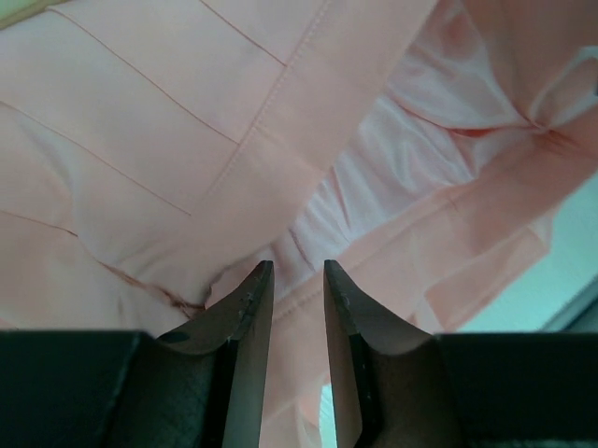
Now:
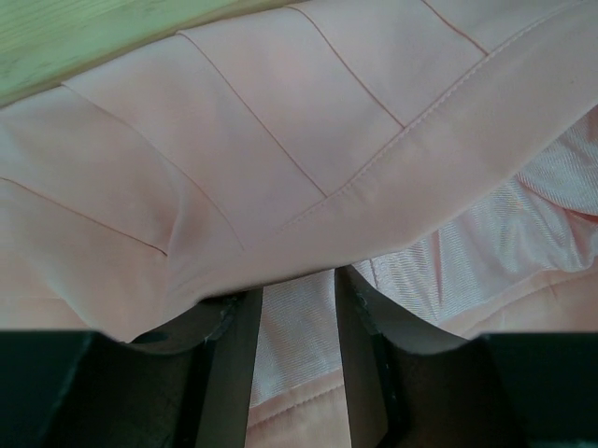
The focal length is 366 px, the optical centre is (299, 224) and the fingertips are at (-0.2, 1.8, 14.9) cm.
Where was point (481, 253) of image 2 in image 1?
[380, 176]
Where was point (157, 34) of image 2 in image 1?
[24, 9]
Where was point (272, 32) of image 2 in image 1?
out of view
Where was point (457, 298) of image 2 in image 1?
[363, 218]
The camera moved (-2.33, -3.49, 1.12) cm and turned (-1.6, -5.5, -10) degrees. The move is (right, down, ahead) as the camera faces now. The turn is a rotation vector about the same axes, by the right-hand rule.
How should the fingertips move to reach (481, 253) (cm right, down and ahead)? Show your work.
Match in image 1: (380, 176)
Lens distortion: small
With the camera's turn undone = (380, 176) rotated by (1.6, 5.5, 10) degrees = (426, 183)
Disparity in y = 183 - 253 = -70 px
Pixels from centre = 183 - 224 = -41 px
Depth = (focal length * move down - pixels from centre * move ahead) / disparity = (366 * (-3.49) - (-41) * 1.12) / (-70) = (-1277.34 - (-45.92)) / (-70) = -1231.42 / (-70) = 17.6 cm
Right of the camera = (x - centre x) * depth / focal length = (481 - 299) * 17.6 / 366 = 8.8 cm
Down from the camera = (y - centre y) * depth / focal length = (253 - 224) * 17.6 / 366 = 1.4 cm
From the fingertips = (right, down, depth) - fingertips = (8.8, 1.4, 17.6) - (-0.2, 1.8, 14.9) = (9.0, -0.4, 2.7) cm
Is that point where the fingertips would close? no
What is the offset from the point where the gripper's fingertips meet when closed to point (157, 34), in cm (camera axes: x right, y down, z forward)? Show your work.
Match in image 1: (24, 9)
Lens distortion: small
With the camera's turn undone = (24, 9) rotated by (1.6, 5.5, 10) degrees = (110, -32)
Disparity in y = -32 - 34 = -66 px
Pixels from centre = -32 - 224 = -256 px
Depth = (focal length * move down - pixels from centre * move ahead) / disparity = (366 * (-3.49) - (-256) * 1.12) / (-66) = (-1277.34 - (-286.72)) / (-66) = -990.62 / (-66) = 15.0 cm
Right of the camera = (x - centre x) * depth / focal length = (157 - 299) * 15.0 / 366 = -5.8 cm
Down from the camera = (y - centre y) * depth / focal length = (34 - 224) * 15.0 / 366 = -7.8 cm
From the fingertips = (right, down, depth) - fingertips = (-5.8, -7.8, 15.0) - (-0.2, 1.8, 14.9) = (-5.6, -9.6, 0.1) cm
Is that point where the fingertips would close? no
